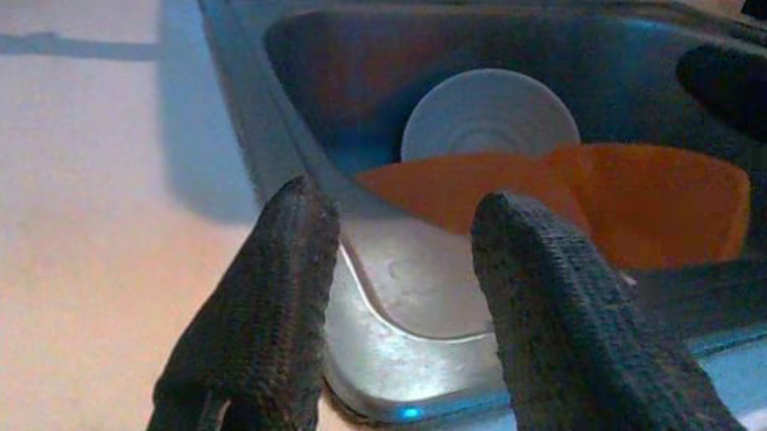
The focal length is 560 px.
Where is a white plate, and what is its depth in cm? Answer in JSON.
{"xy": [478, 111], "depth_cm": 55.8}
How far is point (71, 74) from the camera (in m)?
0.31
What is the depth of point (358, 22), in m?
0.51
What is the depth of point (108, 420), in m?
0.13
